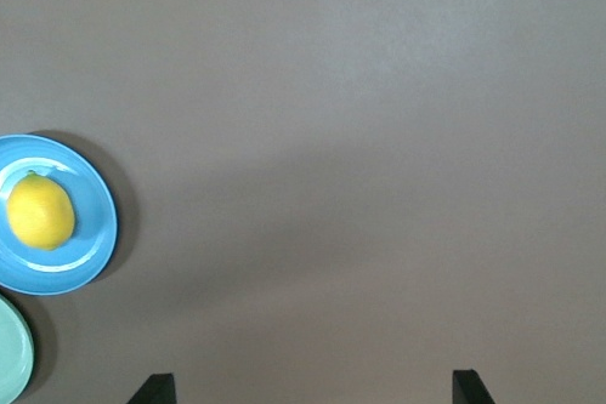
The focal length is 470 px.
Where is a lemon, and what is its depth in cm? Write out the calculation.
Pixel: (40, 211)
Opposite edges: (14, 187), (66, 239)
Apparent size = √((66 − 14)² + (239 − 187)²) = 74 px
Actual size ≈ 7.8 cm
Depth = focal length × actual size ÷ apparent size = 470 × 7.8 ÷ 74 = 49.5 cm
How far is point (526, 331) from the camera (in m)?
0.62
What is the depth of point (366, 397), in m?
0.64
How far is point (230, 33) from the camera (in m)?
0.53
